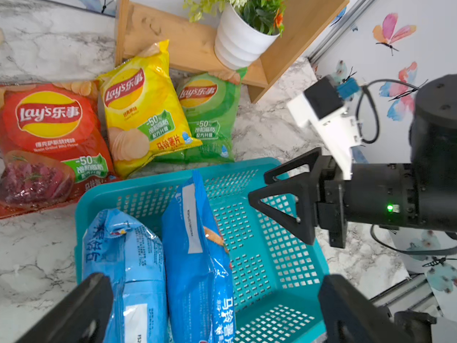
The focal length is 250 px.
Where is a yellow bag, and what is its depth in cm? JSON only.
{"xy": [147, 122], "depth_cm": 38.5}
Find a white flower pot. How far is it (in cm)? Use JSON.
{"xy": [241, 43], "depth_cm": 49.4}
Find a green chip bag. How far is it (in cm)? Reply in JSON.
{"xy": [208, 95], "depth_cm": 46.0}
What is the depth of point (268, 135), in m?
0.64
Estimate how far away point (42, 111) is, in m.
0.35
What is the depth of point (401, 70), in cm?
71.6
